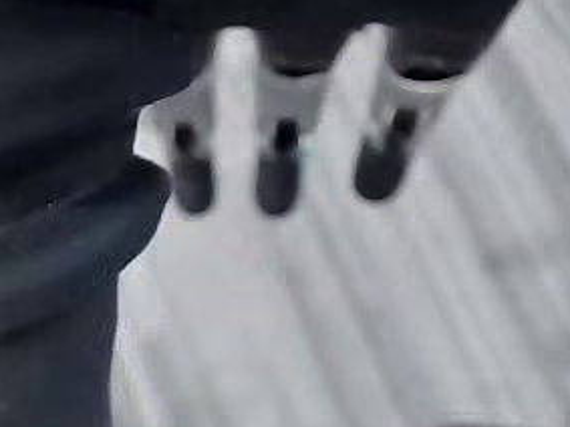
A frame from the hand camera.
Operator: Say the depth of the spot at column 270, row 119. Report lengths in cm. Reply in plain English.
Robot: The distance between the camera and the spot at column 270, row 119 comes out to 13.6 cm.
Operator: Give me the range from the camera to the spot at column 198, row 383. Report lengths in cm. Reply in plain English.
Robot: From the viewpoint of this photo, the spot at column 198, row 383 is 65.5 cm away.
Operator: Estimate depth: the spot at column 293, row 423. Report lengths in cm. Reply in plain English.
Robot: From where the picture was taken, the spot at column 293, row 423 is about 61.3 cm away.
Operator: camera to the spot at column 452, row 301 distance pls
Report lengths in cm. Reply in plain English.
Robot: The distance between the camera and the spot at column 452, row 301 comes out to 59.8 cm.
